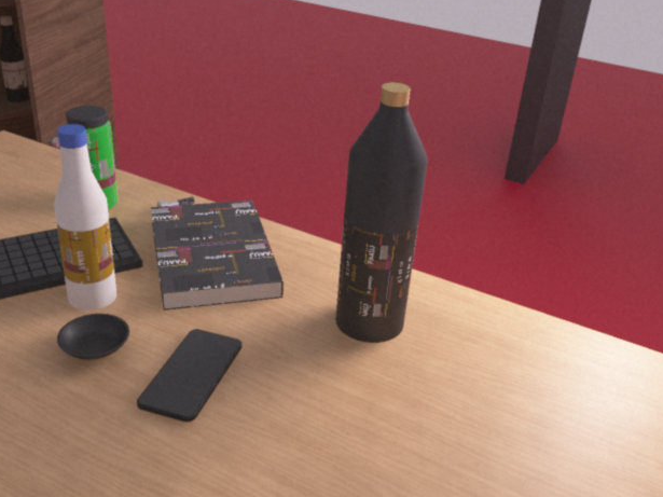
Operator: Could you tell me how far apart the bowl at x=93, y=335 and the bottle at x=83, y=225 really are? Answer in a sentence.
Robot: The vector from the bowl at x=93, y=335 to the bottle at x=83, y=225 has a length of 13.2 centimeters.
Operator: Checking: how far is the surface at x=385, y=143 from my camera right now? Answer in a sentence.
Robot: The image puts the surface at x=385, y=143 at a depth of 79.3 centimeters.
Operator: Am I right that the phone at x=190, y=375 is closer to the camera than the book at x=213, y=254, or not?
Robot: yes
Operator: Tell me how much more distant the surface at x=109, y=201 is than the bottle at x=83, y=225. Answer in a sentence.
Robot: The depth of the surface at x=109, y=201 exceeds that of the bottle at x=83, y=225 by 26.7 centimeters.
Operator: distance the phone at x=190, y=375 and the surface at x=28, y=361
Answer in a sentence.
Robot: The straight-line distance between the phone at x=190, y=375 and the surface at x=28, y=361 is 18.8 centimeters.
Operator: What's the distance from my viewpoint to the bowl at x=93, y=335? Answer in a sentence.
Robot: The distance from the camera to the bowl at x=93, y=335 is 88.8 centimeters.
